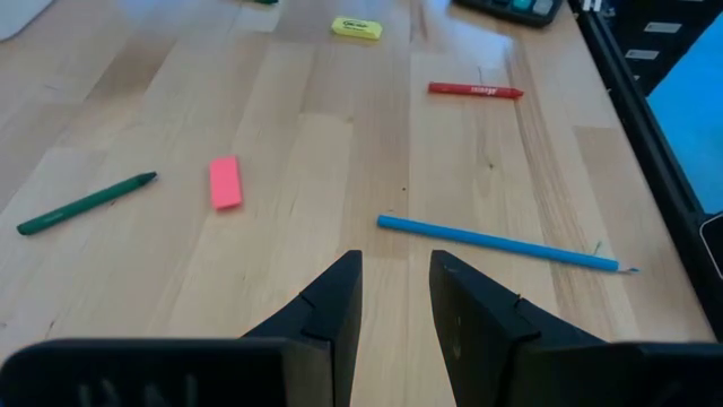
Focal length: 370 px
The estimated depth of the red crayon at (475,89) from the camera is 33.1 centimeters.
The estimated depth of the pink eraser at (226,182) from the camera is 26.6 centimeters.
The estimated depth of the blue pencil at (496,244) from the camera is 24.5 centimeters.
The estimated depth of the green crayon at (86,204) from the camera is 25.3 centimeters.
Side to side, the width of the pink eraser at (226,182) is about 2.2 centimeters.
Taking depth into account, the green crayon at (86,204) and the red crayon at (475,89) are 32.2 centimeters apart.
